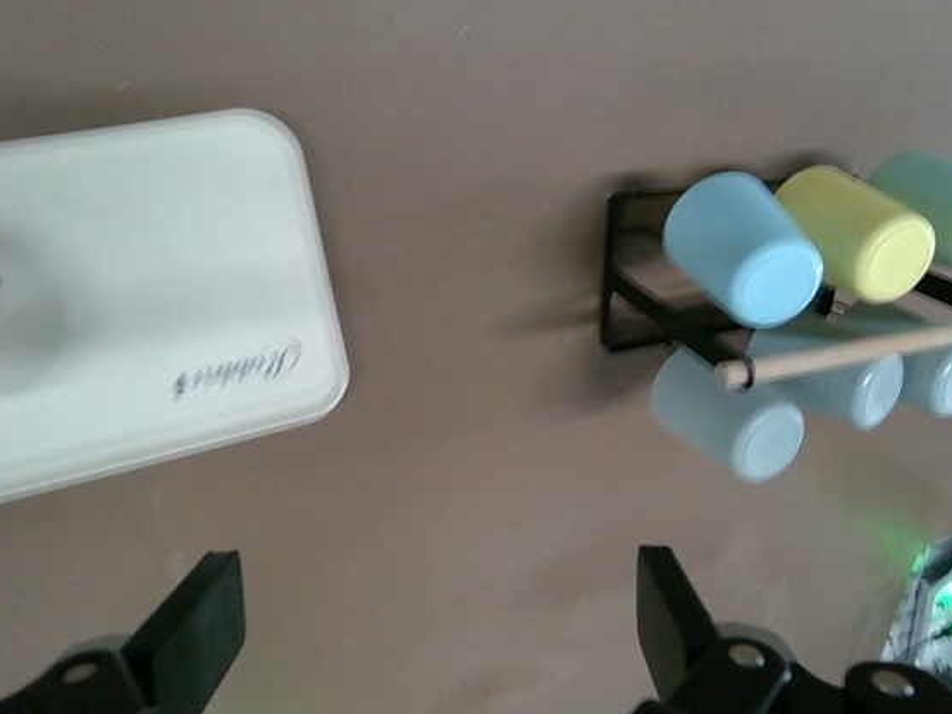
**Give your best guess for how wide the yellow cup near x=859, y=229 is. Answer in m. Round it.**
0.06 meters.

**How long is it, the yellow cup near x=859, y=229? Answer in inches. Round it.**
4 inches.

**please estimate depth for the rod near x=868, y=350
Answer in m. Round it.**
0.40 meters.

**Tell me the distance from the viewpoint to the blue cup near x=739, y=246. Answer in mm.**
383 millimeters.

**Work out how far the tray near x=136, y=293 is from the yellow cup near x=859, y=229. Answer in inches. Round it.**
18 inches.

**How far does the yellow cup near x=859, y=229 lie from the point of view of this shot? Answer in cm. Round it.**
40 centimeters.

